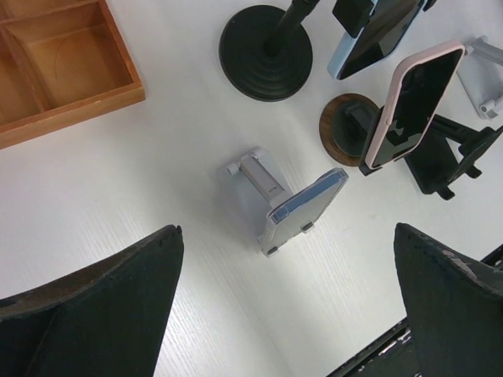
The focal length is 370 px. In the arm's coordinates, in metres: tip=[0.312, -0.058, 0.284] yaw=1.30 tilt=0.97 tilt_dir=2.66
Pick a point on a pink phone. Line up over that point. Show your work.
Pink phone: at (426, 70)
Where the gripper would land: (218, 216)
Error right in the picture ≈ 0.162 m
Error up in the picture ≈ 0.127 m
Picture right, in the arm's axes = (cos(yaw), sin(yaw)) = (cos(1.30), sin(1.30)) = (0.267, 0.964)
Picture up, in the arm's axes = (-sin(yaw), cos(yaw)) = (-0.964, 0.267)
Move = error right × picture right + error up × picture up = 0.162 × (0.267, 0.964) + 0.127 × (-0.964, 0.267) = (-0.079, 0.190) m
New position = tip + move = (0.312, -0.058) + (-0.079, 0.190) = (0.233, 0.132) m
Distance to move = √((-0.079)² + 0.190²) = 0.206 m
Lined up before the move (within 0.02 m)? 0.206 ≥ 0.02, so no
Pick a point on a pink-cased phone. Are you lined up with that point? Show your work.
Pink-cased phone: at (453, 46)
Where the gripper would land: (218, 216)
Error right in the picture ≈ 0.183 m
Error up in the picture ≈ 0.147 m
Picture right, in the arm's axes = (cos(yaw), sin(yaw)) = (cos(1.30), sin(1.30)) = (0.267, 0.964)
Picture up, in the arm's axes = (-sin(yaw), cos(yaw)) = (-0.964, 0.267)
Move = error right × picture right + error up × picture up = 0.183 × (0.267, 0.964) + 0.147 × (-0.964, 0.267) = (-0.093, 0.216) m
New position = tip + move = (0.312, -0.058) + (-0.093, 0.216) = (0.219, 0.158) m
Distance to move = √((-0.093)² + 0.216²) = 0.235 m
Lined up (within 0.02 m)? 0.235 ≥ 0.02, so no
